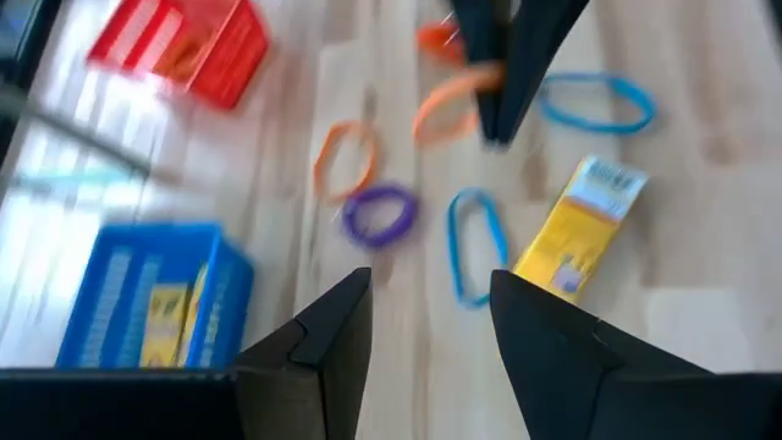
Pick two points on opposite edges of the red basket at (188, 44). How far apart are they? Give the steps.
Actual size ≈ 15.4 cm
Edge pixels: (110, 20), (260, 61)
Size in pixels = √((260 − 110)² + (61 − 20)²) = 156 px
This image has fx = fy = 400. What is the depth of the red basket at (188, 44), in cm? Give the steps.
Distance from the camera = focal length × actual size ÷ size in pixels = 400 × 15.4 ÷ 156 = 39.5 cm
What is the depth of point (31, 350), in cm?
35.1
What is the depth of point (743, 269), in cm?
20.7
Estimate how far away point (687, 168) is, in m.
0.23
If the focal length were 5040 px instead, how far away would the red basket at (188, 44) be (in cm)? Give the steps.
Distance from the camera = focal length × actual size ÷ size in pixels = 5040 × 15.4 ÷ 156 = 497.5 cm
